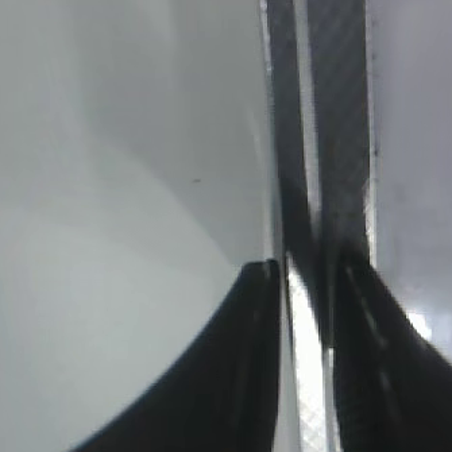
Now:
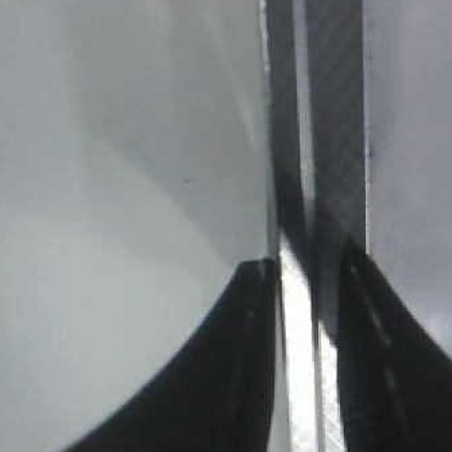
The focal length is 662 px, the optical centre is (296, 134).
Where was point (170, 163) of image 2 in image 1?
[175, 164]
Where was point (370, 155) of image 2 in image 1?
[375, 154]
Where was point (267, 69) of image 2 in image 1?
[270, 70]
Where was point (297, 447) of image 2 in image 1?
[307, 445]
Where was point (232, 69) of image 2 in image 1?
[235, 71]
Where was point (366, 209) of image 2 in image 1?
[370, 209]
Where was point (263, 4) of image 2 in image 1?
[264, 5]
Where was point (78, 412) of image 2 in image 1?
[90, 408]
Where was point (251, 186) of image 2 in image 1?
[256, 186]
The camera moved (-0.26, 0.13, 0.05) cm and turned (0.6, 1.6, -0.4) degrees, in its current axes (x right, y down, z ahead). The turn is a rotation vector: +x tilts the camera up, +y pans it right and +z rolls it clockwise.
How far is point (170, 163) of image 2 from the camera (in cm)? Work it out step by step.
Same point in image 1: (175, 164)
Lens distortion: small
Corrected for the turn = (175, 164) rotated by (-0.6, -1.6, 0.4) degrees = (155, 170)
Disparity in x = 155 - 170 = -15 px
Pixels from centre = 155 - 296 = -141 px
Depth = (focal length * move right - pixels from centre * move ahead) / disparity = (662 * (-0.26) - (-141) * 0.05) / (-15) = (-172.12 - (-7.05)) / (-15) = -165.07 / (-15) = 11.0 cm
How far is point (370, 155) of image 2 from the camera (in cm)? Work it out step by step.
Same point in image 1: (375, 154)
Lens distortion: small
Corrected for the turn = (375, 154) rotated by (-0.6, -1.6, 0.4) degrees = (356, 161)
Disparity in x = 356 - 370 = -14 px
Pixels from centre = 356 - 296 = 60 px
Depth = (focal length * move right - pixels from centre * move ahead) / disparity = (662 * (-0.26) - 60 * 0.05) / (-14) = (-172.12 - 3) / (-14) = -175.12 / (-14) = 12.5 cm
